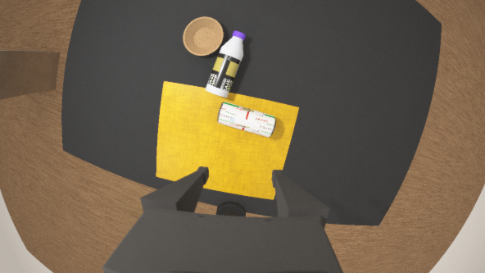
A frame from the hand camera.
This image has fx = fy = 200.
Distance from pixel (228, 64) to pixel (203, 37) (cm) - 11.3 cm
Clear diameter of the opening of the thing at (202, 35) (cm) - 9.0 cm
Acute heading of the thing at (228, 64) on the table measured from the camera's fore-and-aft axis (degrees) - 18°
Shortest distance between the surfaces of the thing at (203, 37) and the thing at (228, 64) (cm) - 0.7 cm
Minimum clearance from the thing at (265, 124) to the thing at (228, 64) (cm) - 1.1 cm
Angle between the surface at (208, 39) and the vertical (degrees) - 89°
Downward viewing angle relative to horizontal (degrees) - 74°
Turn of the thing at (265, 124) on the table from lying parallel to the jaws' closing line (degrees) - 15°
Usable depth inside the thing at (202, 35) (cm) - 2.2 cm
